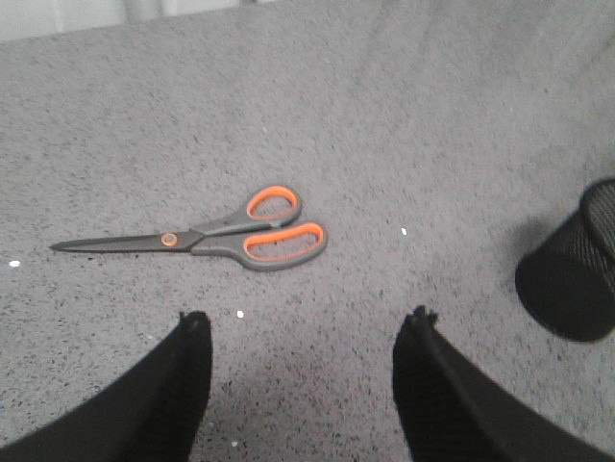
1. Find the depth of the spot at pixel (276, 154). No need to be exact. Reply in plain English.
The distance from the camera to the spot at pixel (276, 154) is 0.43 metres.
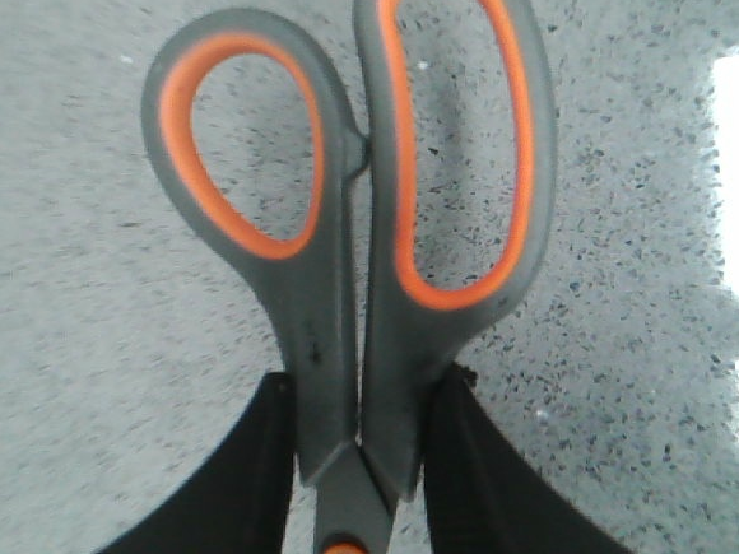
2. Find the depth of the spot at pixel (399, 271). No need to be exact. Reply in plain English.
The distance from the camera to the spot at pixel (399, 271) is 0.12 metres.
